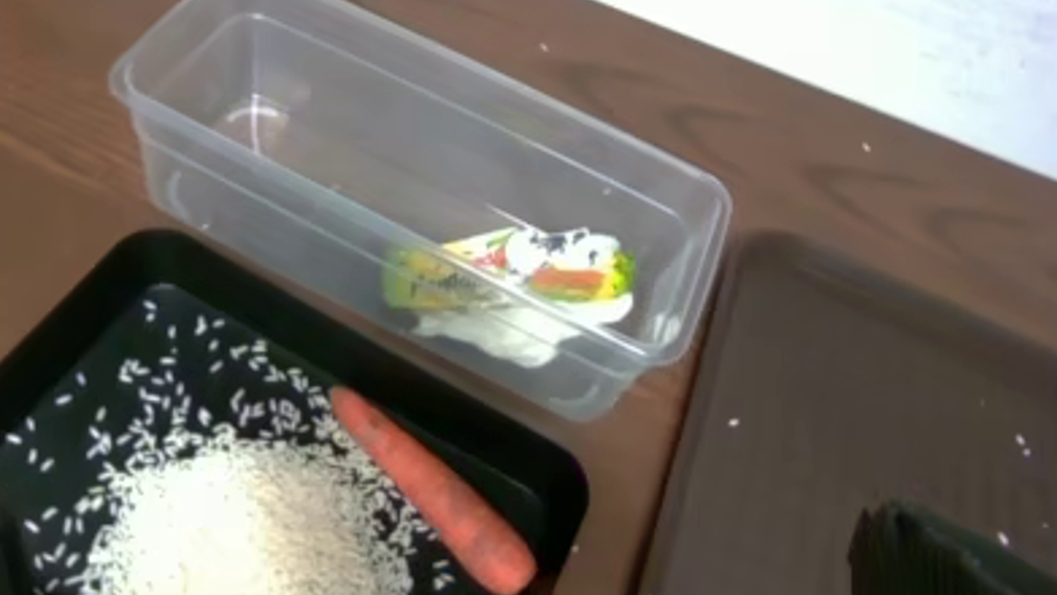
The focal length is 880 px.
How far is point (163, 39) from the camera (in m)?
0.48
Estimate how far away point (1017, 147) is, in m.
0.69
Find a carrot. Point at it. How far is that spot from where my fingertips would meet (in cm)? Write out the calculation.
Where the fingertips would meet: pixel (438, 547), depth ≈ 9.5 cm
Carrot: pixel (474, 531), depth ≈ 41.1 cm
Ahead = object depth - fingertip depth = 41.1 - 9.5 = 31.6 cm
Right of the fingertips ≈ 1.4 cm
Down from the fingertips ≈ 10.4 cm
Distance = √(ahead² + right² + down²) = √(31.6² + 1.4² + 10.4²) = 33.3 cm
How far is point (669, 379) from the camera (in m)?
0.51
